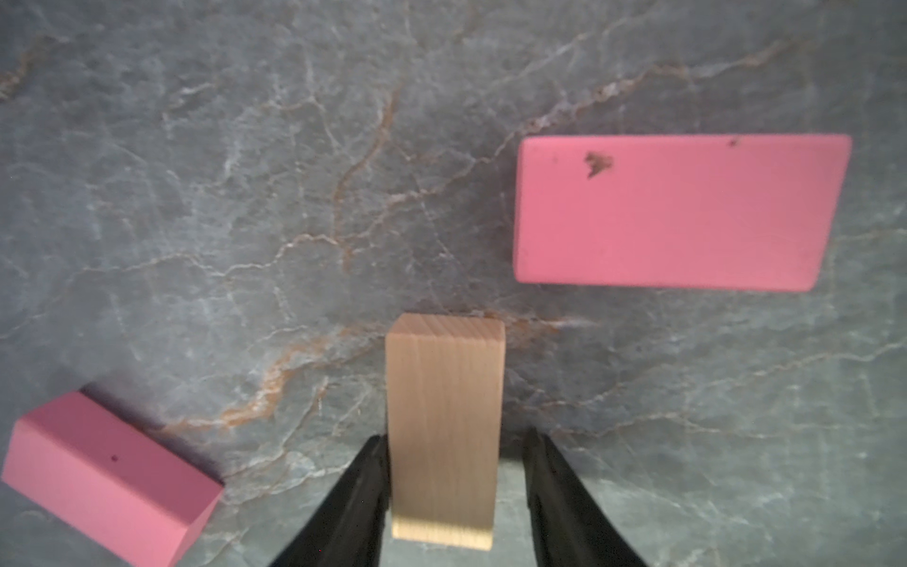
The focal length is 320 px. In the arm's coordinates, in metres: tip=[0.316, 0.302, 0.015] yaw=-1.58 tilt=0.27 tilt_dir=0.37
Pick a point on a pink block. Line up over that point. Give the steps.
Pink block: pixel (663, 211)
Spot straight below the gripper: (456, 458)
Gap right in the image ≈ 0.043 m
Gap up in the image ≈ 0.068 m
Image right, in the arm's axes = (cos(yaw), sin(yaw)) = (cos(-1.58), sin(-1.58)) = (-0.009, -1.000)
Image up, in the arm's axes = (-sin(yaw), cos(yaw)) = (1.000, -0.009)
Move = gap right × image right + gap up × image up = 0.043 × (-0.009, -1.000) + 0.068 × (1.000, -0.009) = (0.068, -0.044) m
New position = tip + move = (0.316, 0.302) + (0.068, -0.044) = (0.384, 0.258) m
Length of the move = √(0.068² + (-0.044)²) = 0.081 m
Lined up before moving (within 0.02 m)? 0.081 ≥ 0.02, so no
